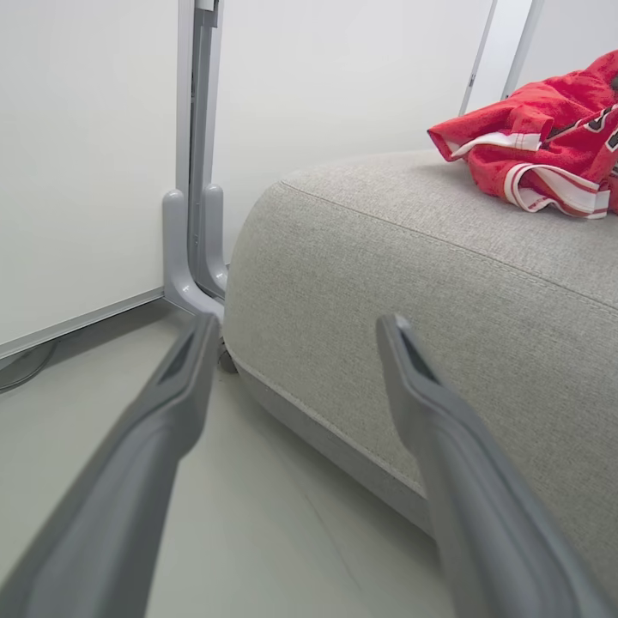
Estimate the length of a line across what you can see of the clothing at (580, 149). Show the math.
Actual size ~ 12.8 cm
Endpoints: (552, 77), (606, 214)
Apparent size = sqrt((606 - 552)**2 + (214 - 77)**2) = 147 px
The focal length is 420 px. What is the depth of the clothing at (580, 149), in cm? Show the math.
Depth = focal length * actual size / apparent size = 420 * 12.8 / 147 = 36.6 cm
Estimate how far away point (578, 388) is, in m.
0.270
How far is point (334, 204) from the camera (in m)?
0.387
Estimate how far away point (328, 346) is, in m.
0.395
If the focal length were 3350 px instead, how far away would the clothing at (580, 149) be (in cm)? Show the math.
Depth = focal length * actual size / apparent size = 3350 * 12.8 / 147 = 291.7 cm
